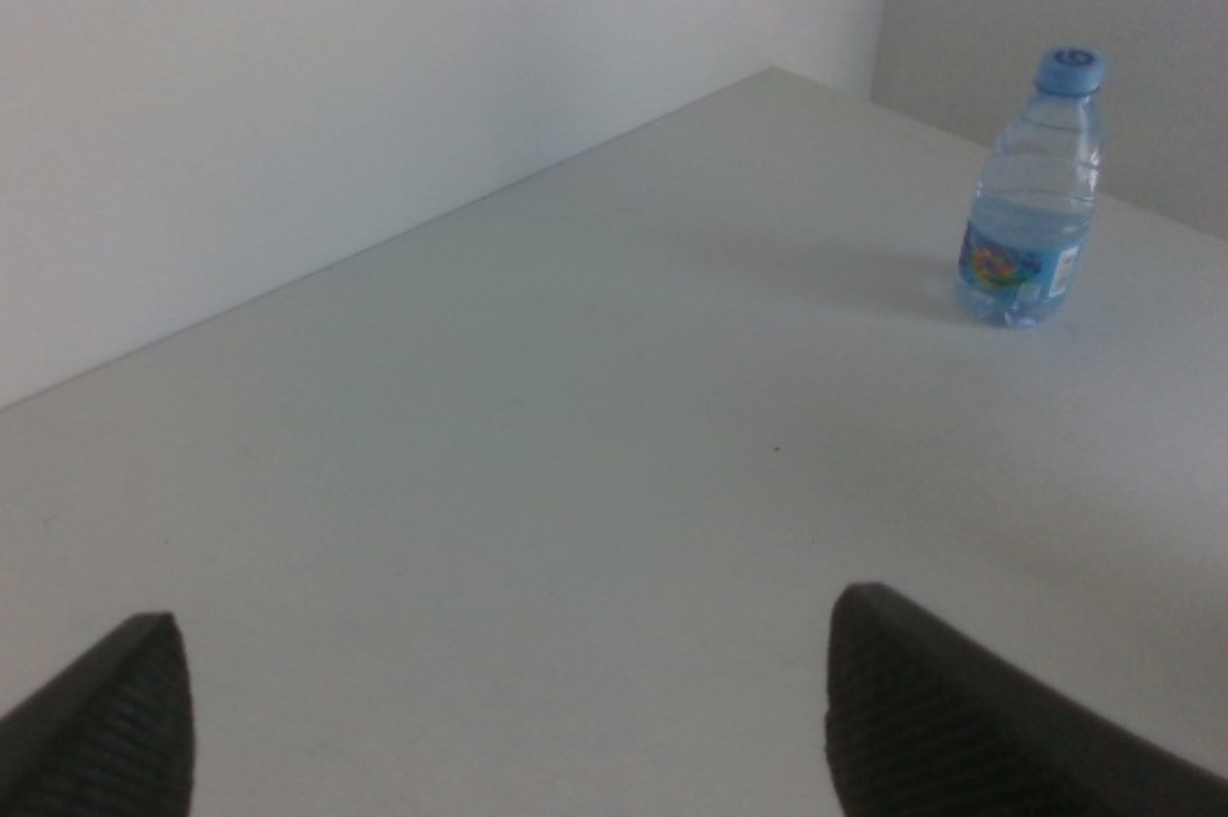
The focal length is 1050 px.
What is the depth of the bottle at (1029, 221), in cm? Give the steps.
Physical size ≈ 16.5 cm
Edge pixels: (1003, 326), (1073, 47)
Apparent size = sqrt((1073 - 1003)^2 + (326 - 47)^2) = 288 px
Distance = focal length * physical size / apparent size = 1050 * 16.5 / 288 = 60.2 cm
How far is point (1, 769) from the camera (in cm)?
8.3
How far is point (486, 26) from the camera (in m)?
0.761
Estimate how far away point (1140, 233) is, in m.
0.716
